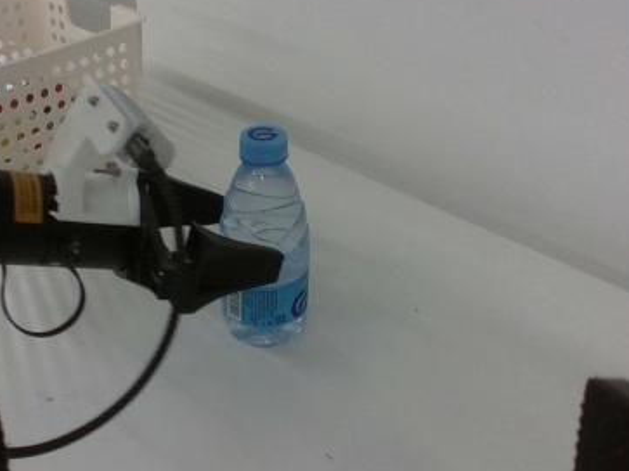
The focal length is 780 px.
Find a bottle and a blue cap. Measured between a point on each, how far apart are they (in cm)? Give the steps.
Bottle: at (262, 220), depth ≈ 52.2 cm
Blue cap: at (262, 139), depth ≈ 51.1 cm
Gap in the image plane ≈ 5.3 cm
Depth gap = 52.2 - 51.1 = 1.1 cm
Total distance = √(gap in the image plane² + depth gap²) = √(5.3² + 1.1²) = 5.4 cm
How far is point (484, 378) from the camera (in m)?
0.554
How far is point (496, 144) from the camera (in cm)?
73.0
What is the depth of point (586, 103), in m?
0.653
